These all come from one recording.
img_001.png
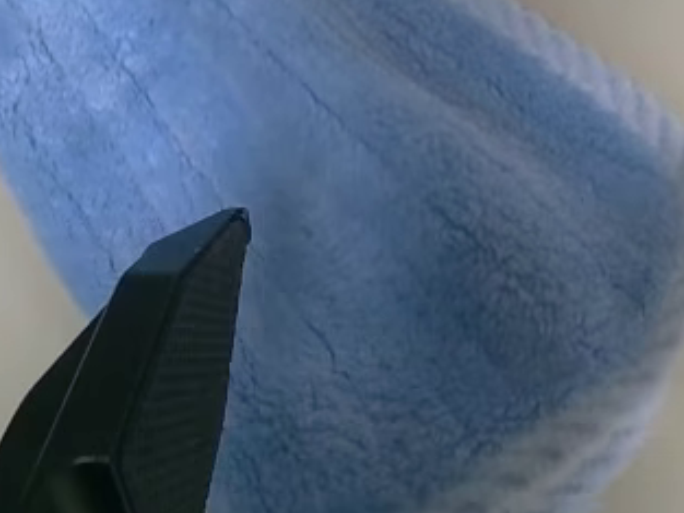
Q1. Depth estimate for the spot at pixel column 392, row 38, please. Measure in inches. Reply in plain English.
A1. 7.1 inches from the camera.

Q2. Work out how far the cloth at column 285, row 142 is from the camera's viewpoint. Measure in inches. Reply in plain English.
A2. Approximately 7.2 inches.

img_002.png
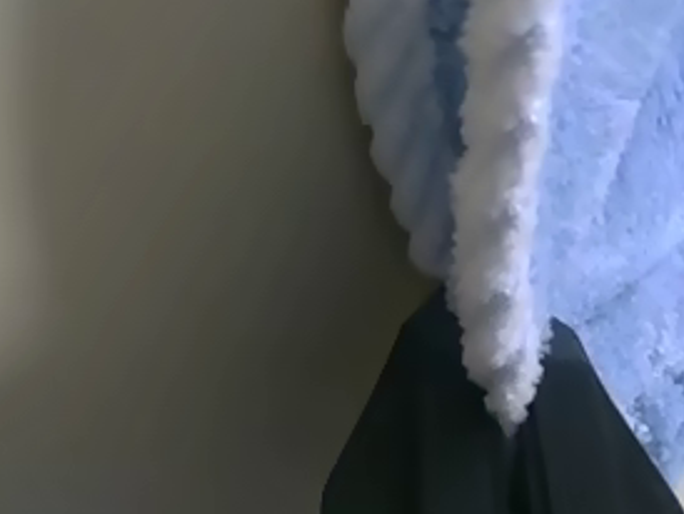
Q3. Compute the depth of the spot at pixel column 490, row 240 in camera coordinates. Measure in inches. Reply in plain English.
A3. The depth is 3.7 inches.

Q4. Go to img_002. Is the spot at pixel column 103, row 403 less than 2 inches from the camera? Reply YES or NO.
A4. NO

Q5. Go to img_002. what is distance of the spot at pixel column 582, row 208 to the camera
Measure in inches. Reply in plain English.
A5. The camera is 5.3 inches from the spot at pixel column 582, row 208.

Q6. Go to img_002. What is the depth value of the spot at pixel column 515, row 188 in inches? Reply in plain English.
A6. It's 3.7 inches away.

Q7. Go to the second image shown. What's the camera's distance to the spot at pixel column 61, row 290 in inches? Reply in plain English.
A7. I'd estimate 3.8 inches.

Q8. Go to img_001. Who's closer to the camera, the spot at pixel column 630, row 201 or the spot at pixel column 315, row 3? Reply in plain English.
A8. The spot at pixel column 630, row 201 is closer.

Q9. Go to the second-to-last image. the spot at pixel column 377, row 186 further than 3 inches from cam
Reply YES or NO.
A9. YES

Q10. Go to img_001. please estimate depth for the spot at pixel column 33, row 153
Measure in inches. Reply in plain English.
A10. Maybe 8.1 inches.

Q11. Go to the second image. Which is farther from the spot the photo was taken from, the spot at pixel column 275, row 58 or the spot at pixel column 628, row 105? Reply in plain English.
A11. I'd go with the spot at pixel column 628, row 105.

